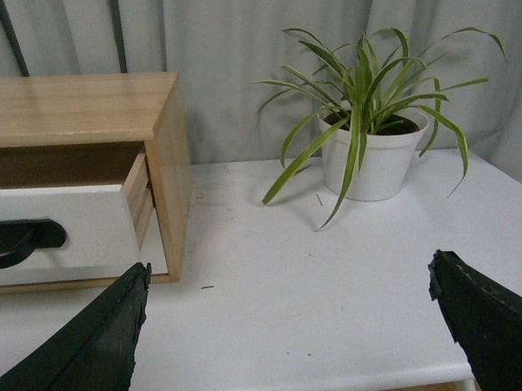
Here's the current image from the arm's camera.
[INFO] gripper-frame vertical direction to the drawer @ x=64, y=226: down
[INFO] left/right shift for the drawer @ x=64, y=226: left: 15.8 centimeters
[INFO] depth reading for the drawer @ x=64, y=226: 28.4 centimeters
